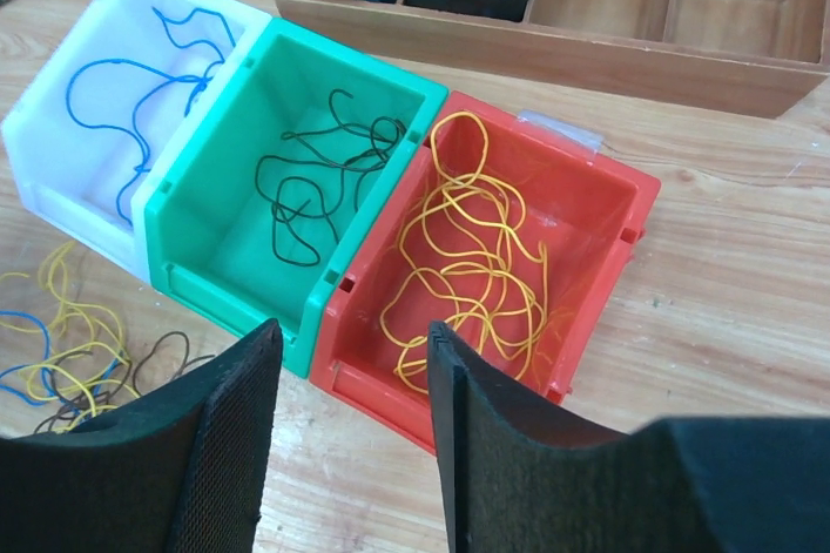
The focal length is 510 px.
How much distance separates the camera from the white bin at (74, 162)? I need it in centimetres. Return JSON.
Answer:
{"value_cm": 36.0}
